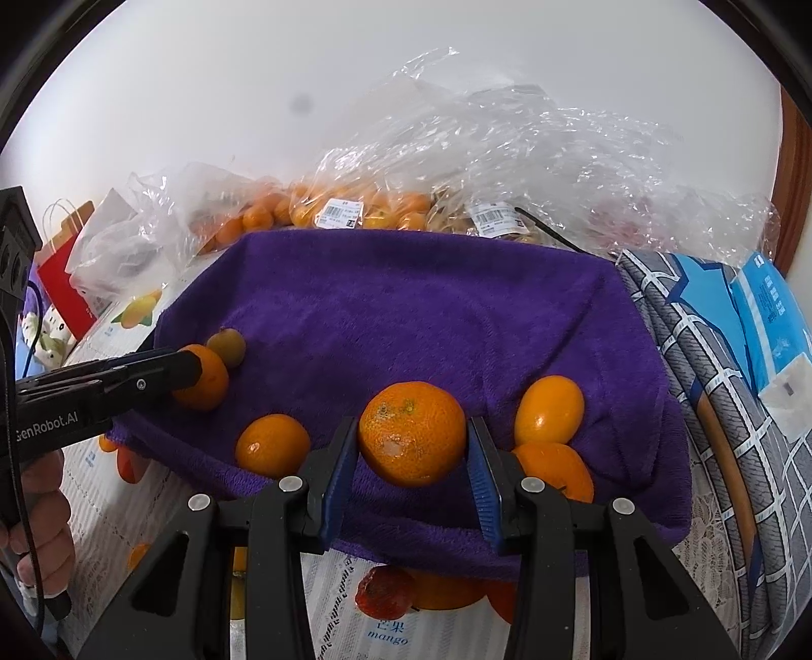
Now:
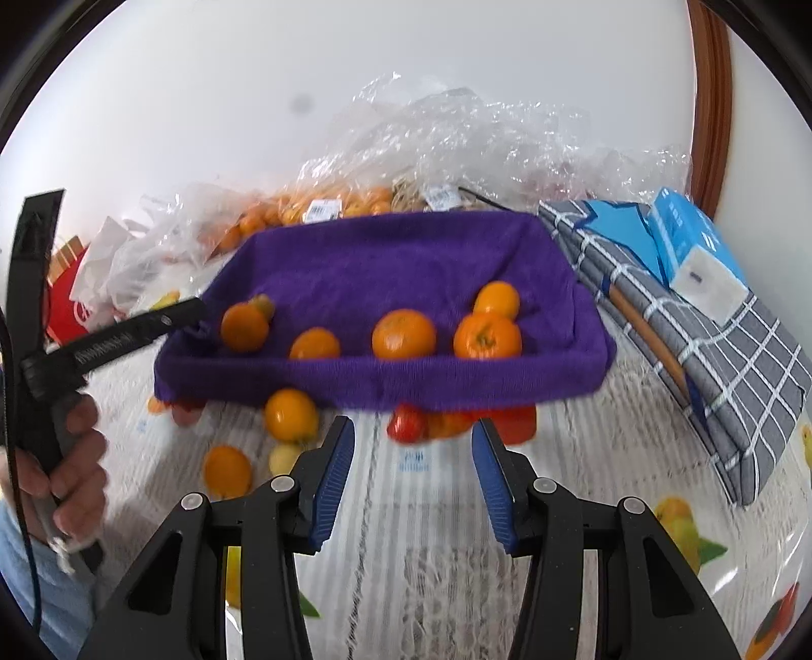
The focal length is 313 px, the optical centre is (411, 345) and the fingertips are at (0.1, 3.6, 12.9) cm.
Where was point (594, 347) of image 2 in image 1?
[678, 512]
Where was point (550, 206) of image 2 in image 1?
[637, 259]
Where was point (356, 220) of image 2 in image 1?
[376, 234]
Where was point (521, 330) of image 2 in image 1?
[581, 459]
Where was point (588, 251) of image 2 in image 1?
[683, 337]
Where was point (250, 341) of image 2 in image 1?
[204, 397]
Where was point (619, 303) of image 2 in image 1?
[707, 420]
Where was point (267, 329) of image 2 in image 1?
[226, 382]
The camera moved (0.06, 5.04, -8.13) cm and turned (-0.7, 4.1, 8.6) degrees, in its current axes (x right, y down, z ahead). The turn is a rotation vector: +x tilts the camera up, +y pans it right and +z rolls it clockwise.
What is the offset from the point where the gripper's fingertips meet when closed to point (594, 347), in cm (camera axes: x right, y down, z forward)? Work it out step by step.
In image 1: (678, 512)
Lens distortion: too large to triangulate
Depth ≈ 17.1 cm
Right of the camera ≈ 11.4 cm
Down from the camera ≈ 0.1 cm
From the fingertips = (right, down, depth) - fingertips = (11.4, 0.1, 17.1) - (0.1, 3.6, 12.9) = (11.3, -3.5, 4.2) cm
Between the fingers? no
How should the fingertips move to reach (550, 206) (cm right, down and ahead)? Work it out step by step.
In image 1: (637, 259)
Lens distortion: too large to triangulate
Depth ≈ 26.9 cm
Right of the camera ≈ 13.9 cm
Down from the camera ≈ -13.8 cm
From the fingertips = (right, down, depth) - fingertips = (13.9, -13.8, 26.9) - (0.1, 3.6, 12.9) = (13.8, -17.4, 14.0) cm
Between the fingers? no
